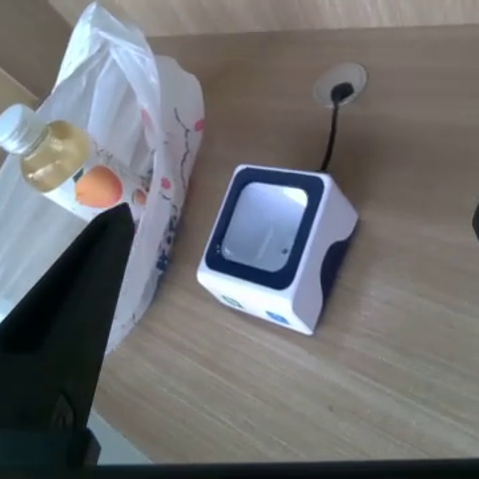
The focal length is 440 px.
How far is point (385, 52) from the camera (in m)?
0.452
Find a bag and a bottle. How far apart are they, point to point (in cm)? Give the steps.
Bag: at (25, 224), depth ~ 47.5 cm
Bottle: at (73, 172), depth ~ 37.4 cm
Difference across the image ~ 10.6 cm
Depth difference = 47.5 - 37.4 = 10.1 cm
Total distance = sqrt(difference across the image**2 + depth difference**2) = sqrt(10.6**2 + 10.1**2) = 14.6 cm
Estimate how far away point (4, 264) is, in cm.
45.9
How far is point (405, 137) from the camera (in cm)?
39.0
